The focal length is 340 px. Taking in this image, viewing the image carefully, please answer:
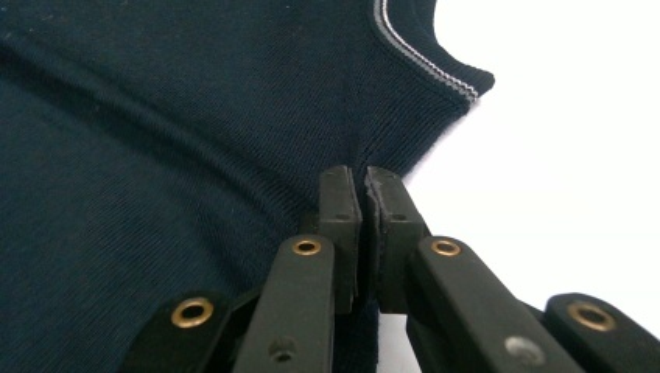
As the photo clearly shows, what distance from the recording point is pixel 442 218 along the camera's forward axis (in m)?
0.140

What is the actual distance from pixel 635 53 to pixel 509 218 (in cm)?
13.8

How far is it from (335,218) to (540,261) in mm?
100

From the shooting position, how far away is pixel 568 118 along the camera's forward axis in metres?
0.170

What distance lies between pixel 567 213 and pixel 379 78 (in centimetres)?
10.5

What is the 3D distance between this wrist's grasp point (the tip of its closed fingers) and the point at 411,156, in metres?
0.050

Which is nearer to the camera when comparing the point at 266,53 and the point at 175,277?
the point at 175,277

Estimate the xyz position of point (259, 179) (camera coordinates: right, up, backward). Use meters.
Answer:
(-0.030, 0.003, -0.147)

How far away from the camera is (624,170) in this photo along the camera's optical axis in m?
0.155

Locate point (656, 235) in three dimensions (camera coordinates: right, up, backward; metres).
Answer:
(0.136, -0.020, -0.139)

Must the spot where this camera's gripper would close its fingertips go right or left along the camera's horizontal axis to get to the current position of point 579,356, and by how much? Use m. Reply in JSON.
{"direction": "right", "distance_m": 0.031}

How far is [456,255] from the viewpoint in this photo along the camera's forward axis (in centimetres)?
7.1

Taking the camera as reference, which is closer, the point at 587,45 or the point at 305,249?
the point at 305,249

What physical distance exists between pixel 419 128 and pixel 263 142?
73mm

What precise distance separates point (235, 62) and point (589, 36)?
0.677ft

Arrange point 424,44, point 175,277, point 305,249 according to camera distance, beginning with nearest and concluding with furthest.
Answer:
point 305,249 < point 175,277 < point 424,44

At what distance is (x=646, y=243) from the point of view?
0.138 meters

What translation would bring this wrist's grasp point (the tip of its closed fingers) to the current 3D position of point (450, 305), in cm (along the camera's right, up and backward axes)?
(1.2, -1.2, 5.4)

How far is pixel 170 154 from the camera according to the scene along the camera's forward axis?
0.543 ft

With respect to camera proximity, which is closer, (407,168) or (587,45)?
(407,168)

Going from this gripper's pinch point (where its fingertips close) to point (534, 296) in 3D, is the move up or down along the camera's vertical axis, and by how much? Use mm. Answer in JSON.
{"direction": "down", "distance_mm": 28}

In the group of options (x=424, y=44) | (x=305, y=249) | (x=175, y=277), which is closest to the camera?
(x=305, y=249)

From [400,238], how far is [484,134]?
10.9 cm

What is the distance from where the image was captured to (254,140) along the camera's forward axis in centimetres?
16.1

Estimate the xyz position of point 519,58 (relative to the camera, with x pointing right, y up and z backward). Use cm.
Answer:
(10.8, 7.3, -19.0)

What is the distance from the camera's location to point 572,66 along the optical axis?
187 mm

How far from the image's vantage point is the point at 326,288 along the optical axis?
2.44 inches
